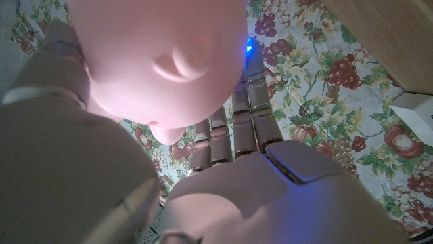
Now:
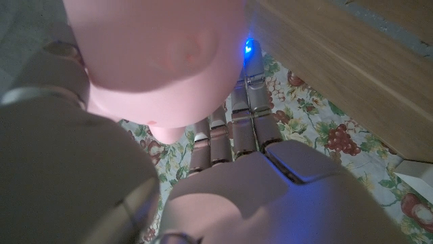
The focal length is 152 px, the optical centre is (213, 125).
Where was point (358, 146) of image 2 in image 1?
[361, 78]
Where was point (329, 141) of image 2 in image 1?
[331, 75]
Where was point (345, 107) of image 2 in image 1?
[359, 32]
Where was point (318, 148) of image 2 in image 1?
[317, 83]
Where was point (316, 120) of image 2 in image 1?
[321, 50]
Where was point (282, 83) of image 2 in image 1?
[289, 1]
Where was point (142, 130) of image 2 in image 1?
hidden
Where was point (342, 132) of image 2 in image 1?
[347, 64]
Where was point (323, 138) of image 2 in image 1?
[324, 71]
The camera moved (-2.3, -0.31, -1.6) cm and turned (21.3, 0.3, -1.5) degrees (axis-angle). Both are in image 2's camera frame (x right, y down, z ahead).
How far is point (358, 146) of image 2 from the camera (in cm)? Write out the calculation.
In image 1: (361, 78)
Lens distortion: small
Without the rotation = (361, 78) rotated by (-21.3, -0.3, 1.5) degrees = (354, 140)
Shift in y = 140 − 146 = -6 px, too small to triangulate
Depth by eye ≈ 44.4 cm
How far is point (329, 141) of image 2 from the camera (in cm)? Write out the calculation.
In image 1: (331, 75)
Lens distortion: small
Without the rotation = (331, 75) rotated by (-21.3, -0.3, 1.5) degrees = (325, 136)
Shift in y = 136 − 141 = -5 px, too small to triangulate
Depth by eye ≈ 45.8 cm
